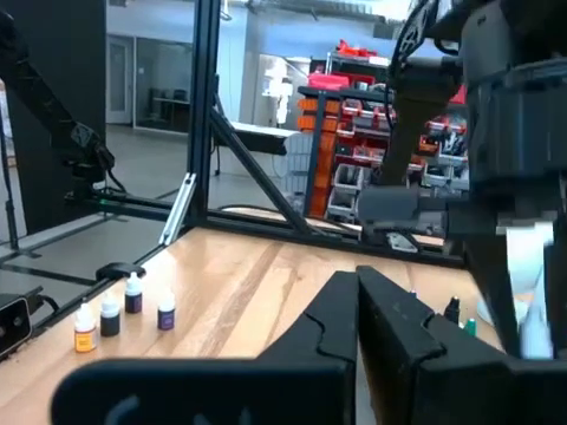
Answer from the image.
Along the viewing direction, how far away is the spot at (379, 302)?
7.9 centimetres
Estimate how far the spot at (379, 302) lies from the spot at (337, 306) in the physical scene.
0.9 centimetres
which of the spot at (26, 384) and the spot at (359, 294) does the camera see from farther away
the spot at (26, 384)
